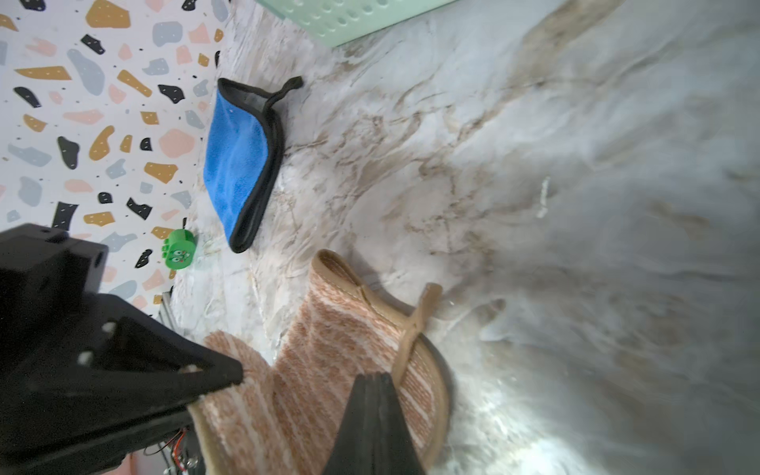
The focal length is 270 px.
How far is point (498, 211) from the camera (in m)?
0.13
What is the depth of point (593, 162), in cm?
10.8
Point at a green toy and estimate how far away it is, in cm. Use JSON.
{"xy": [179, 255], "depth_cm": 46.3}
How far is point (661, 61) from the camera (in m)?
0.10
